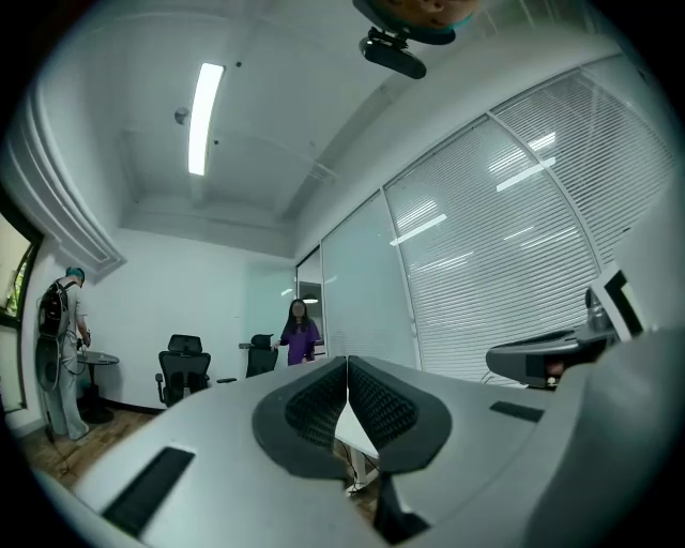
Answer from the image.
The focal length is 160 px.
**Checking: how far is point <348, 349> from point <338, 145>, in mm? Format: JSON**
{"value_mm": 2588}

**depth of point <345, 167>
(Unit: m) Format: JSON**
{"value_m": 1.935}

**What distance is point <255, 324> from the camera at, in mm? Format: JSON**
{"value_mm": 2198}

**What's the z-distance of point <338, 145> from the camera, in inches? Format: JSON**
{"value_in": 74.8}

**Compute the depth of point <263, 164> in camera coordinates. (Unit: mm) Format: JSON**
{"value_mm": 2002}

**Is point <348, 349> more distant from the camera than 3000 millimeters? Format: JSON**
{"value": false}

